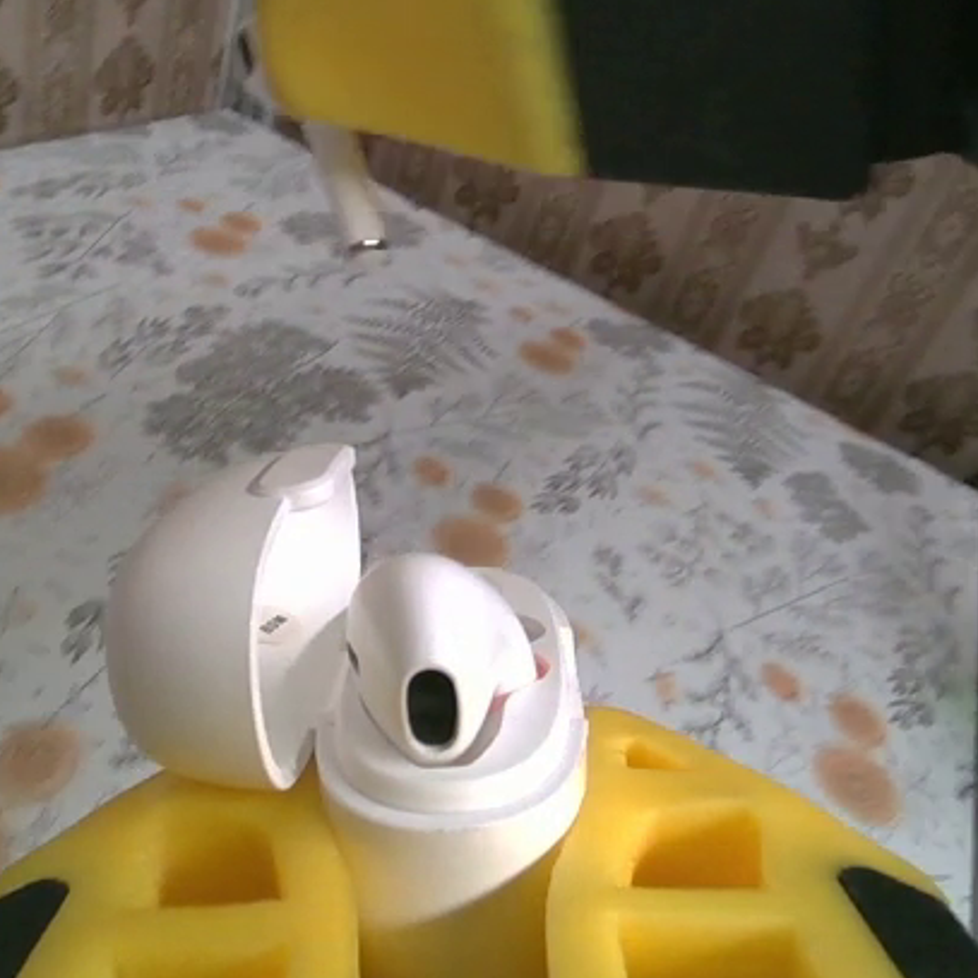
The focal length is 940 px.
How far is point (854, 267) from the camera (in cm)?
71.1
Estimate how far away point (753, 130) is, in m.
0.098
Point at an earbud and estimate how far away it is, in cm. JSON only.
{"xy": [438, 640], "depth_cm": 6.5}
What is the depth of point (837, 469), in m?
0.635
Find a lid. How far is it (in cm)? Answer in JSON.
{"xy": [224, 628], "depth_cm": 6.4}
